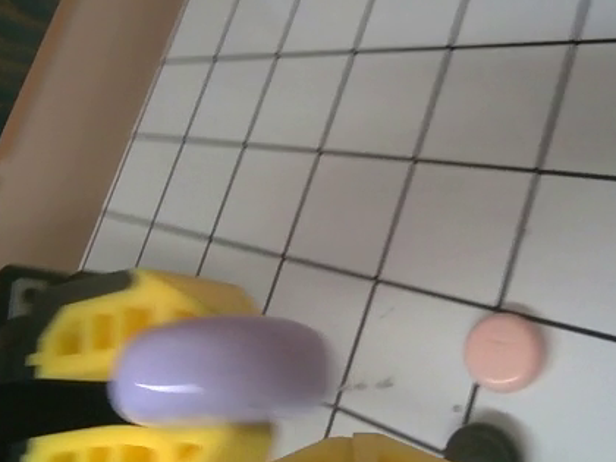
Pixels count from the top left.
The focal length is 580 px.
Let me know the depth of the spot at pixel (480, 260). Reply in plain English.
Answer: The spot at pixel (480, 260) lies at roughly 40 cm from the camera.
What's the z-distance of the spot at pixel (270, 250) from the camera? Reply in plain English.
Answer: The spot at pixel (270, 250) has a depth from the camera of 52 cm.
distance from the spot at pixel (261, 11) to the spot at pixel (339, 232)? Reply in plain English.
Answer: From the spot at pixel (261, 11) to the spot at pixel (339, 232) it is 30 cm.
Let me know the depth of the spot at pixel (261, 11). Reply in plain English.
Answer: The z-distance from the camera to the spot at pixel (261, 11) is 65 cm.
